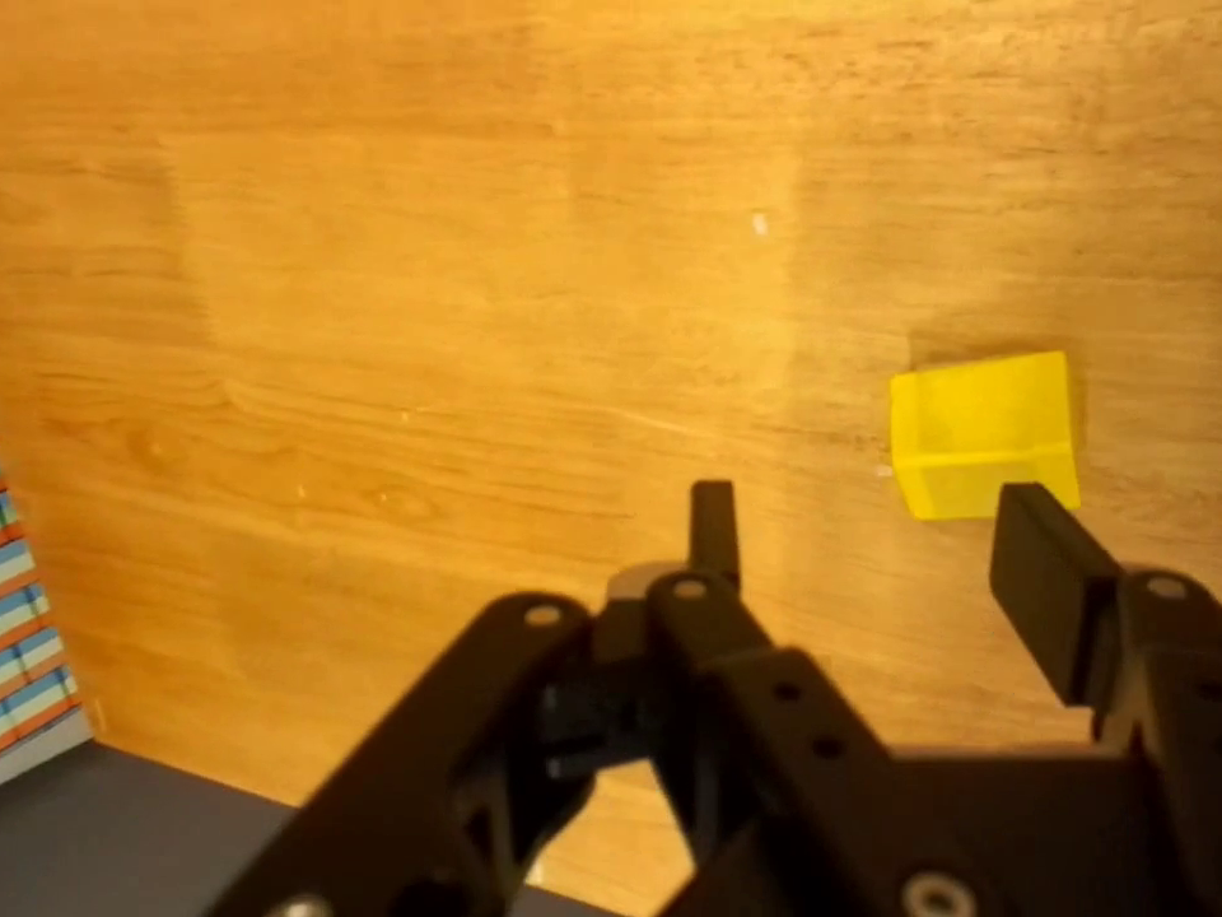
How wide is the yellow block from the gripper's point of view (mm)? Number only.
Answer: 45
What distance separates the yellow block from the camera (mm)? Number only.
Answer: 225
